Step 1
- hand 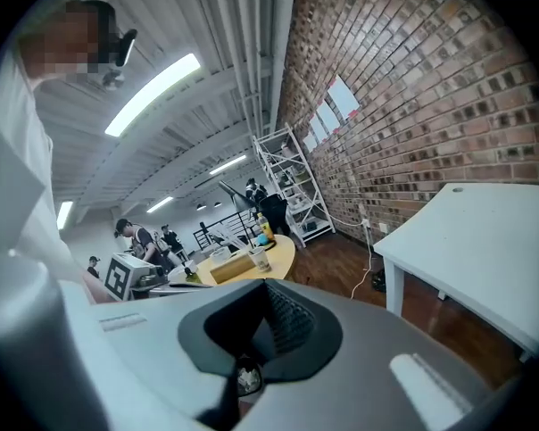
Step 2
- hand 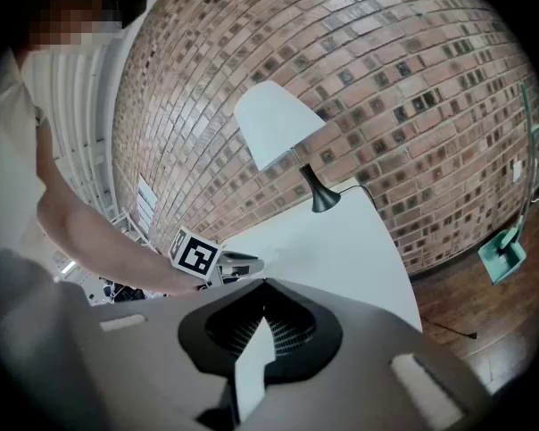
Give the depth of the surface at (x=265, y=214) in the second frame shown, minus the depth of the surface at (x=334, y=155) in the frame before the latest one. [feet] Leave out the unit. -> -2.2
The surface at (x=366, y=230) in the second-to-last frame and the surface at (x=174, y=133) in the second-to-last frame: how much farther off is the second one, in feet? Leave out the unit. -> 2.8
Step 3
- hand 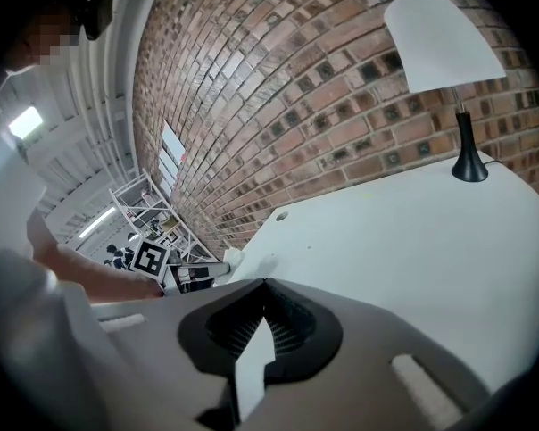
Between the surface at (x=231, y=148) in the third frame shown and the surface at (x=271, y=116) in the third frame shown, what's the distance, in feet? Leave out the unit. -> 0.8
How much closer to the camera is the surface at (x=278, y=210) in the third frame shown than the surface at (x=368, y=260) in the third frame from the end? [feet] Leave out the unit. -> 2.1
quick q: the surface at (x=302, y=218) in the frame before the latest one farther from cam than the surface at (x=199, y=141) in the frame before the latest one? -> No
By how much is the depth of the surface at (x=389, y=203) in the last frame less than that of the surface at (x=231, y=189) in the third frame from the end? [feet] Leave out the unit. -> 2.0
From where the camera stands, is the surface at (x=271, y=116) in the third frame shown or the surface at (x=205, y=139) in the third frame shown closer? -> surface at (x=271, y=116) in the third frame shown
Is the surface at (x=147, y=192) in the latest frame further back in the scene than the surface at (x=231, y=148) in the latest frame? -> Yes
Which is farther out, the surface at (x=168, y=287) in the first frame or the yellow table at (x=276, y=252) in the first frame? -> yellow table at (x=276, y=252) in the first frame
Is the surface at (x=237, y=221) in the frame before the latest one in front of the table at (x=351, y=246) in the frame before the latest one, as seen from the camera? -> No
